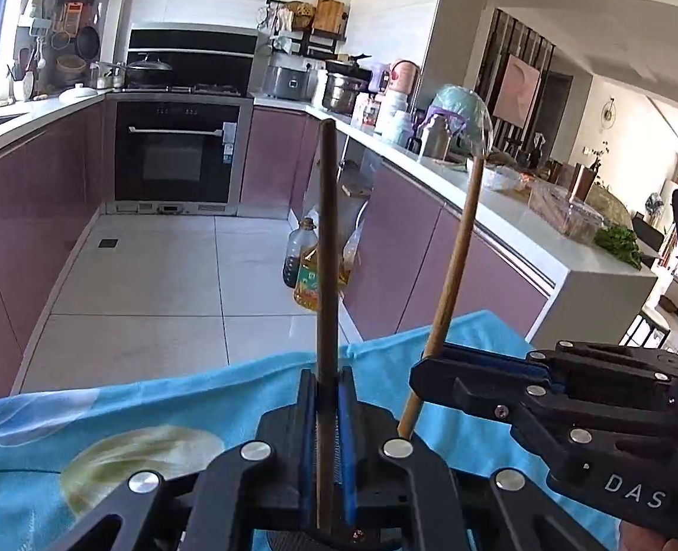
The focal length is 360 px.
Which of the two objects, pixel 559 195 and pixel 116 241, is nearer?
pixel 559 195

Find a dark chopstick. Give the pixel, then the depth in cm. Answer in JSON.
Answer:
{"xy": [328, 283], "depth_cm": 14.2}

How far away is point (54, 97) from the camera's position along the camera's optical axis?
1393mm

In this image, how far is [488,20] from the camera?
2.62m

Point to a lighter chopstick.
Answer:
(450, 287)

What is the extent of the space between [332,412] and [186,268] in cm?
178.0

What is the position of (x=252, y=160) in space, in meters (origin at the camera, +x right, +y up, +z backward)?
(-0.533, 0.722, -2.163)

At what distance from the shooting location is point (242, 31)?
2.04 m

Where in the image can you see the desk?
[24, 466]

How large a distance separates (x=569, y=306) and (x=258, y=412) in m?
0.62

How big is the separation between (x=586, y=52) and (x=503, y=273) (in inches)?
166.20

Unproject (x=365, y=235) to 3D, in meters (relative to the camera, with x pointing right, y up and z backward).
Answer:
(0.101, 0.154, -1.391)

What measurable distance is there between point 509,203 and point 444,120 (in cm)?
48.2

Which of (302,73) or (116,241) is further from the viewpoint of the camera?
(302,73)

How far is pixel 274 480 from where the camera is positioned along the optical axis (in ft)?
0.24

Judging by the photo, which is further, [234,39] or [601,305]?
[234,39]

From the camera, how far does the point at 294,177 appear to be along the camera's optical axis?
2.33 meters

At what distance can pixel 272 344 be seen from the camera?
4.700ft

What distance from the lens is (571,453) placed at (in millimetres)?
81

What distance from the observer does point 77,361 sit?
1.05 metres
